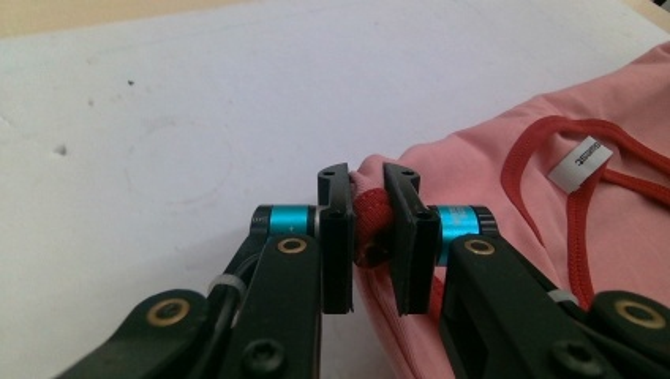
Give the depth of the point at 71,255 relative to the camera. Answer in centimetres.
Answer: 13.7
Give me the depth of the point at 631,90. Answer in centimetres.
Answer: 22.2
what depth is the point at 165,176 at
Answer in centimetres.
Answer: 16.3
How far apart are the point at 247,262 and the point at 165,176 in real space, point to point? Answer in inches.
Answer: 4.3
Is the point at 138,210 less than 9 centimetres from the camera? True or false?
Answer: false
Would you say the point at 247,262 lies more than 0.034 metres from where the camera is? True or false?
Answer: true
